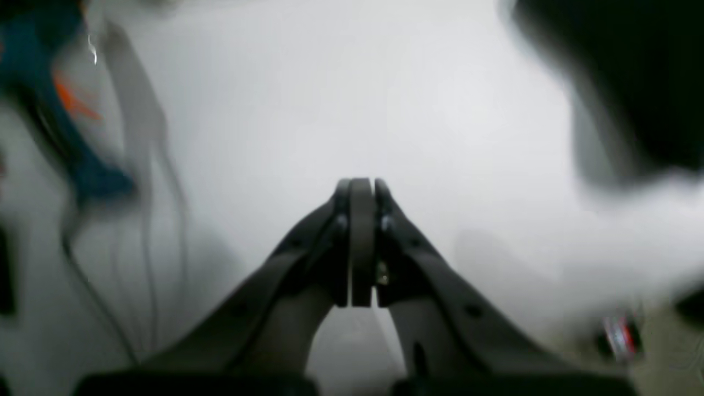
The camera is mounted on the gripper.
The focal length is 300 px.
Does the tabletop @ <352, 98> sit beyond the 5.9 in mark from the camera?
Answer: Yes.
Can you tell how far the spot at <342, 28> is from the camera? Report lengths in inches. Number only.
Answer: 9.7
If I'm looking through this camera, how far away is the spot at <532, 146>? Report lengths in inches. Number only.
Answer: 8.5
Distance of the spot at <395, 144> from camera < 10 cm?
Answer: No.
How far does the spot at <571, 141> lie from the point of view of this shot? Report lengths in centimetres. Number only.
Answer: 21.1
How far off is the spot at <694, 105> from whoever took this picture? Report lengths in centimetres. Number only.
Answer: 19.1
